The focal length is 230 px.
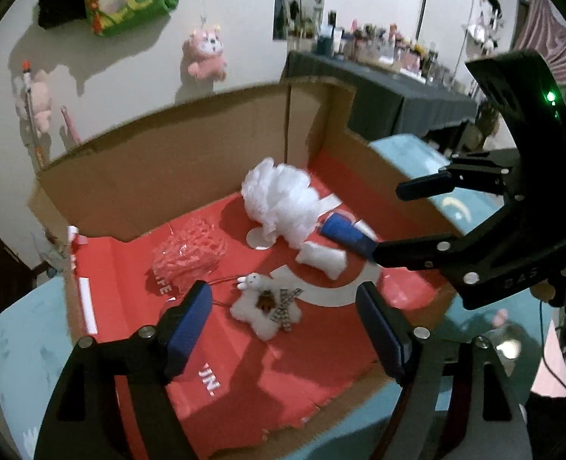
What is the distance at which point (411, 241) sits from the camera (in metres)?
0.12

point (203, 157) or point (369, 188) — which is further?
point (369, 188)

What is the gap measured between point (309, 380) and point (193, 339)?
13.0 cm

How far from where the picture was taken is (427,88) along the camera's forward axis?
79.3 cm

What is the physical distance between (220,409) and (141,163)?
233mm

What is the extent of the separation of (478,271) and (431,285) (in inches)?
7.07

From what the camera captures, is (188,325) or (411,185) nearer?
(188,325)

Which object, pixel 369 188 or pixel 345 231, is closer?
pixel 345 231

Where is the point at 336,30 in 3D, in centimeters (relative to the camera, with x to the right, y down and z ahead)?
(26.0, -96.7, 79.8)

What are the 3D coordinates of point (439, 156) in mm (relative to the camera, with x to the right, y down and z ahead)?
(348, -162, 415)

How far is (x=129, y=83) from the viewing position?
0.63m

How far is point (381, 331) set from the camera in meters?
0.08

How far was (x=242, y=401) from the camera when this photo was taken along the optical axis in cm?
15.3

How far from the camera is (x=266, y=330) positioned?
0.18 m

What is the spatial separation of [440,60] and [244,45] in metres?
1.49

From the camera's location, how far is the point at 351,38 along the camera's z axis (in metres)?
0.83

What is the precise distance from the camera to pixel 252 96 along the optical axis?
21.0 centimetres

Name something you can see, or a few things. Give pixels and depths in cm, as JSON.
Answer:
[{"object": "little white pillow", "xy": [322, 258], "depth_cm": 22.5}, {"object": "checked bow", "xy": [283, 308], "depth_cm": 19.4}, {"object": "fluffy white bath pouf", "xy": [281, 205], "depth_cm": 21.3}, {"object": "blue roll", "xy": [345, 234], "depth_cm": 25.3}, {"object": "open cardboard box", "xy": [209, 164], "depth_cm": 24.1}]
